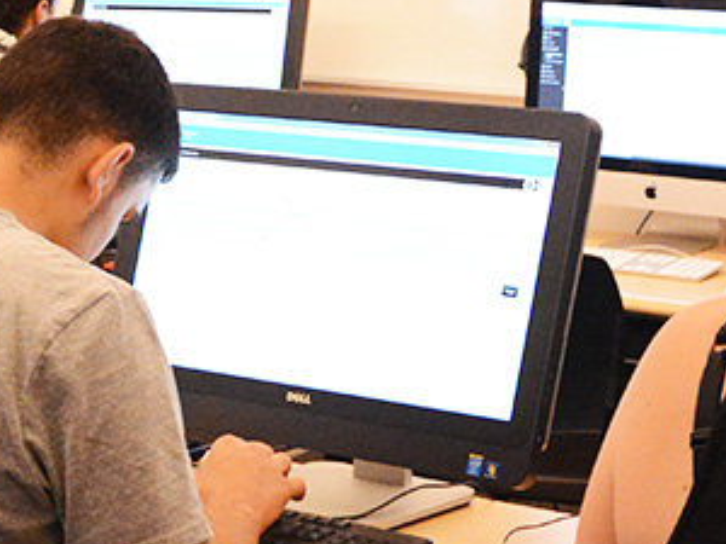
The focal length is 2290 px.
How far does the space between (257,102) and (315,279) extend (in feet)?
0.59

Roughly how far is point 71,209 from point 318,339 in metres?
0.43

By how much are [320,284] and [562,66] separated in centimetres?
203

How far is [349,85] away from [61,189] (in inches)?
125

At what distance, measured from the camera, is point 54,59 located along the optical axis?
5.75ft

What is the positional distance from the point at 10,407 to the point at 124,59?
34 centimetres

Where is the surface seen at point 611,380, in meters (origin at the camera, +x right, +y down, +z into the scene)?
(0.31, 0.14, 3.02)

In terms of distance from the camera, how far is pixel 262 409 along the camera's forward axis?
2.17 m

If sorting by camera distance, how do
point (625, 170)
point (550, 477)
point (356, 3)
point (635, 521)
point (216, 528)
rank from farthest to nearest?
point (356, 3) → point (625, 170) → point (550, 477) → point (216, 528) → point (635, 521)

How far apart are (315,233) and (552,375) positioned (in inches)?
10.1

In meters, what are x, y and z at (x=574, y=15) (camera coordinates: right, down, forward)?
(0.35, -0.44, 4.07)

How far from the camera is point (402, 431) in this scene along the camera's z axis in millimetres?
2112

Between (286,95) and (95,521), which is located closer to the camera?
(95,521)

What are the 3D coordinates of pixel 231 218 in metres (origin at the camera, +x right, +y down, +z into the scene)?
(-0.12, -0.05, 2.19)

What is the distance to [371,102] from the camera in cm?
213

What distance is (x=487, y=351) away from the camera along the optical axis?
6.79 feet

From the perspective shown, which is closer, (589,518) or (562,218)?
(589,518)

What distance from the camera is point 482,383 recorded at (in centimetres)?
207

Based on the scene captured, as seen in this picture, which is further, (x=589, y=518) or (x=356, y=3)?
(x=356, y=3)

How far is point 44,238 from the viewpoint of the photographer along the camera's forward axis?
68.2 inches

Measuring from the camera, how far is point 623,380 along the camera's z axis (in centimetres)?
336

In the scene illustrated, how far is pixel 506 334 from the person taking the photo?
2.06 m

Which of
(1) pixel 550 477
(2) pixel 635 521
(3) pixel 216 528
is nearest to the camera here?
(2) pixel 635 521
